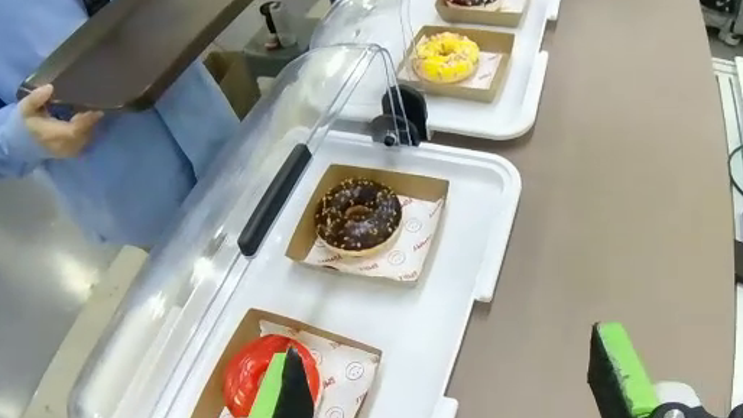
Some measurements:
### I need the width of the chocolate donut near x=359, y=216.
~3.5 in.

